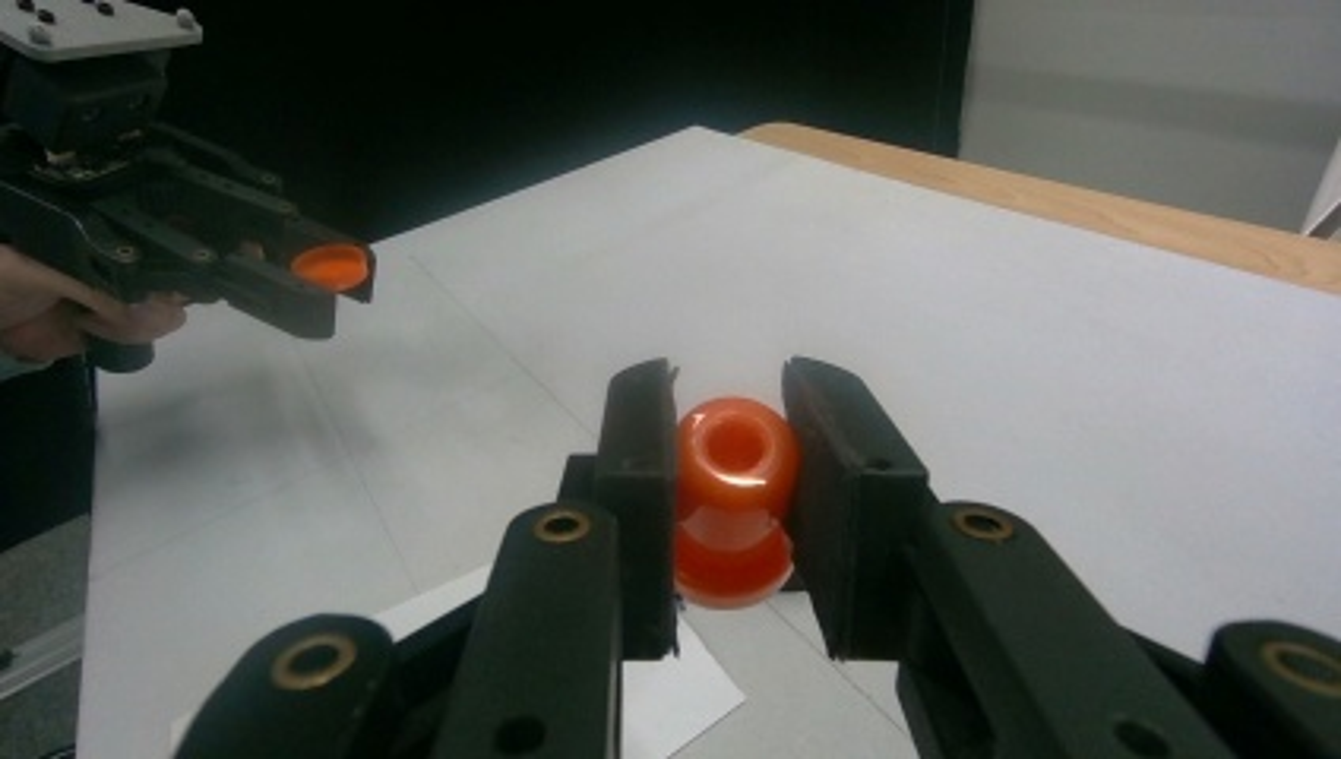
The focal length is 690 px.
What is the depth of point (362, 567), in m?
0.262
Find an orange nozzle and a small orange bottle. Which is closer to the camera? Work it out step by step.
Orange nozzle: pixel (327, 264), depth ~ 27.0 cm
Small orange bottle: pixel (732, 441), depth ~ 9.6 cm
Compare the depths: 9.6 < 27.0
Answer: small orange bottle
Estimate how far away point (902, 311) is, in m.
0.347
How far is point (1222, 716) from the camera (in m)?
0.056
